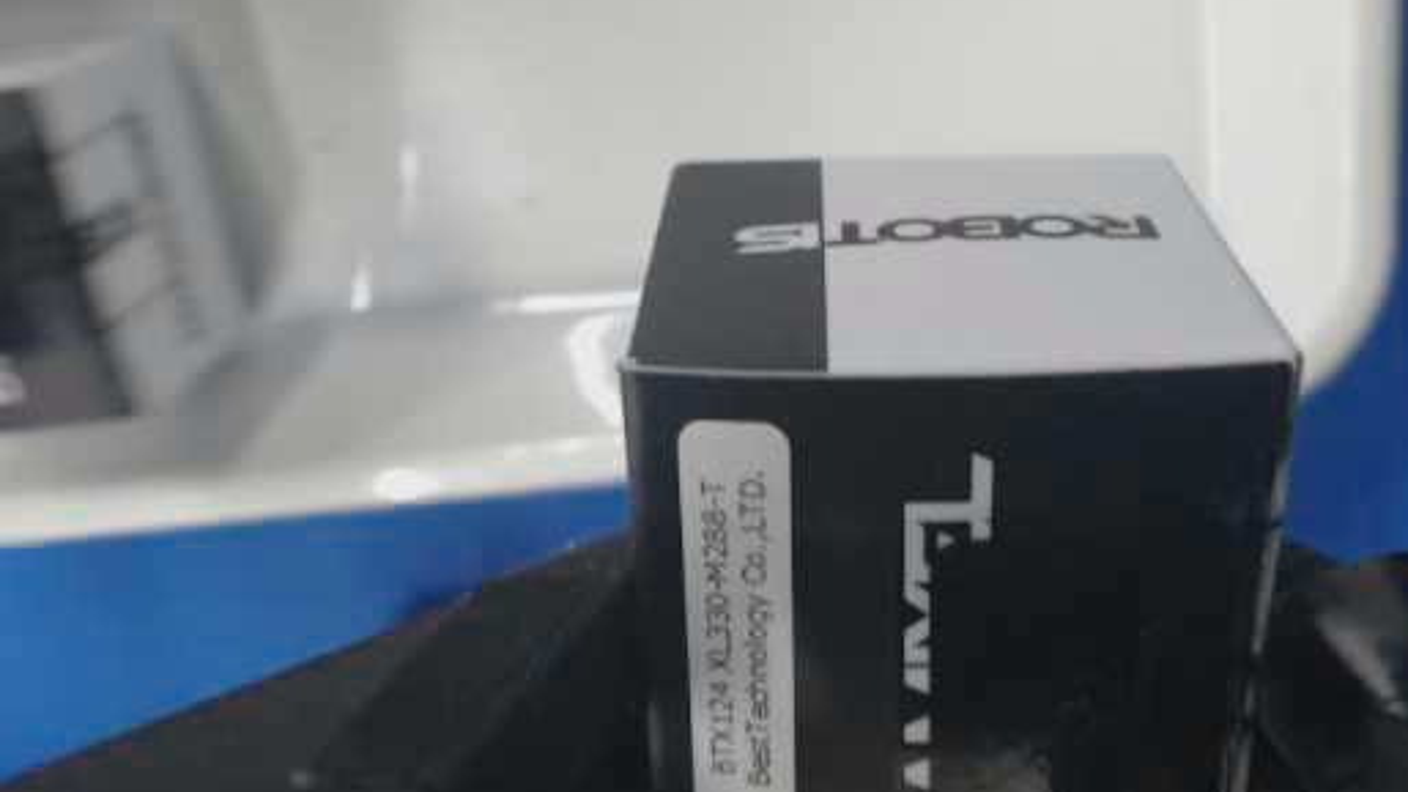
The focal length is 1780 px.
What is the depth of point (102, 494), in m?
0.33
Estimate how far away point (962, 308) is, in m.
0.13
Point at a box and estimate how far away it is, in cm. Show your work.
Position in the image: (960, 409)
Endpoints: (638, 591), (1265, 585)
Apparent size = √((1265 - 638)² + (591 - 585)²) = 627 px
Real size ≈ 4.4 cm
Distance from the camera = focal length × real size / apparent size = 1780 × 4.4 / 627 = 12.5 cm
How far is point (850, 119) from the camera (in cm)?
33.1
